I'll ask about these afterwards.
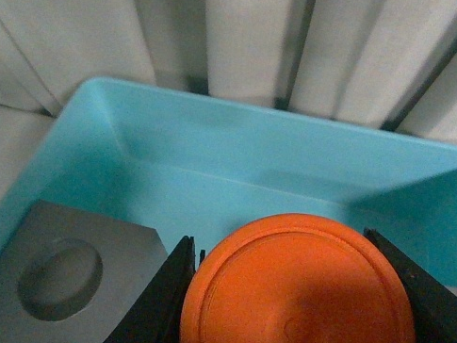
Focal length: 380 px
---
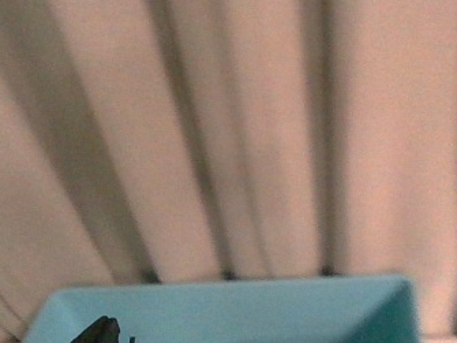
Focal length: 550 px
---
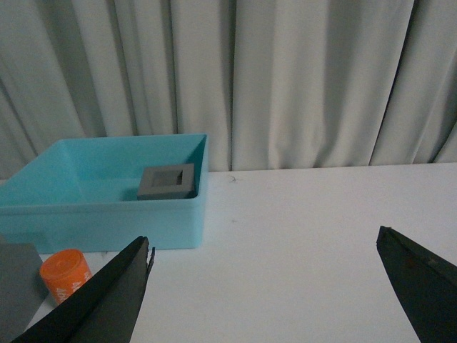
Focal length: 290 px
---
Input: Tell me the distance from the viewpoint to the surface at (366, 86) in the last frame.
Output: The scene depth at the surface at (366, 86) in the last frame is 0.555 meters.
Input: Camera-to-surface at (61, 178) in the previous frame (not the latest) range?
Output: The surface at (61, 178) in the previous frame (not the latest) has a depth from the camera of 0.441 meters.
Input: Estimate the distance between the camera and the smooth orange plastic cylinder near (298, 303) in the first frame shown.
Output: The estimated depth of the smooth orange plastic cylinder near (298, 303) in the first frame shown from the camera is 0.078 meters.
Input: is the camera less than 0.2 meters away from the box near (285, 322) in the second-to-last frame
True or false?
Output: False
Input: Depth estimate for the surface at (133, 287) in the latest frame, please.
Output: The camera's distance to the surface at (133, 287) in the latest frame comes out to 0.086 meters.
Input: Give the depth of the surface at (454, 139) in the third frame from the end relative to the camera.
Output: Measured from the camera, the surface at (454, 139) in the third frame from the end is 0.268 meters away.
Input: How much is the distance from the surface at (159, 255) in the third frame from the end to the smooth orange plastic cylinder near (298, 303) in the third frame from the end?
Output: Taking depth into account, the surface at (159, 255) in the third frame from the end and the smooth orange plastic cylinder near (298, 303) in the third frame from the end are 0.202 meters apart.
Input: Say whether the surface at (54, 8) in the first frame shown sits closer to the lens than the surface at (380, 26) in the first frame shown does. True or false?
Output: False
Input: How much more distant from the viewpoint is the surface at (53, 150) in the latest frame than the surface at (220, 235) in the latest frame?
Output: The difference in camera distance, the surface at (53, 150) in the latest frame minus the surface at (220, 235) in the latest frame, is 0.091 meters.
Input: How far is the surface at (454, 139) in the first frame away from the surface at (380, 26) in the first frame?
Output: A string stretched from the surface at (454, 139) in the first frame to the surface at (380, 26) in the first frame would measure 0.118 meters.
